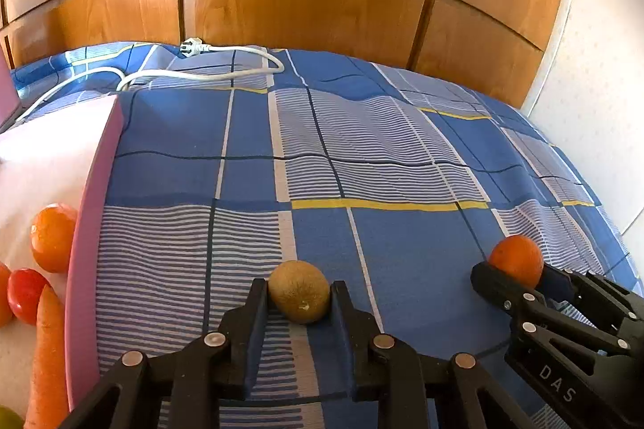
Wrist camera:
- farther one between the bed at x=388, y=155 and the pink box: The bed
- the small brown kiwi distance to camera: 4.3 in
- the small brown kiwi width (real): 1.2 in
